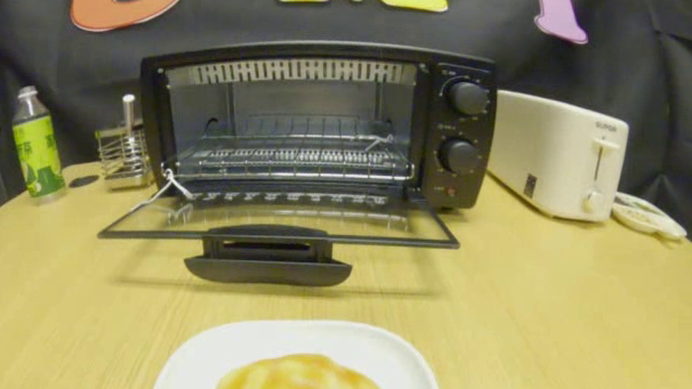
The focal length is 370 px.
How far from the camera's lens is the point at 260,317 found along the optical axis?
219 mm

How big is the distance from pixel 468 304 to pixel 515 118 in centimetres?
35.3

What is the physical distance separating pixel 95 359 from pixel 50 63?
77.8 cm

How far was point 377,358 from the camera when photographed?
18.3 cm

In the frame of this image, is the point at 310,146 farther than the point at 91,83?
No

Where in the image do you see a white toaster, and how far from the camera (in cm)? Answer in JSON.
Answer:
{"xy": [557, 152], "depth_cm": 39.0}

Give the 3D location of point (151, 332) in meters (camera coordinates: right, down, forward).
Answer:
(-0.123, 0.094, 0.196)

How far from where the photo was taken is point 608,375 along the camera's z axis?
6.54 inches

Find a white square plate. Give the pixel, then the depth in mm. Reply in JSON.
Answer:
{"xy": [295, 340], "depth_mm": 191}

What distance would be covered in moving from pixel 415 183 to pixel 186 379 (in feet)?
0.94

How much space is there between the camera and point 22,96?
355 millimetres

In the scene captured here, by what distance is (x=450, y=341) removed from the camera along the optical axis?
202 mm

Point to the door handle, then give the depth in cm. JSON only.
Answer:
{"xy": [268, 266], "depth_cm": 22.7}

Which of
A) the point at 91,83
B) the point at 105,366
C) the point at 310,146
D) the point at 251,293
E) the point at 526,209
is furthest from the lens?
the point at 91,83

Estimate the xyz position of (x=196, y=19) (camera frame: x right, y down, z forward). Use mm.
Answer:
(-266, -423, 625)

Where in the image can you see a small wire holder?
(123,152)

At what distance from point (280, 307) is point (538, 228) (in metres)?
0.31

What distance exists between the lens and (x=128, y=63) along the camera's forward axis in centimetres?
61.7

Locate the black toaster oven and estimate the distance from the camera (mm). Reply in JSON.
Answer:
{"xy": [318, 129], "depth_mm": 554}

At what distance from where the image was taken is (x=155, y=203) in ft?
1.06

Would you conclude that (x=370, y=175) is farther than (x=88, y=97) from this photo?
No

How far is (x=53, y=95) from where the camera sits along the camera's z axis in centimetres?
59.3

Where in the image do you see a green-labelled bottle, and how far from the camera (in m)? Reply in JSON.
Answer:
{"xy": [37, 146], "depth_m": 0.382}
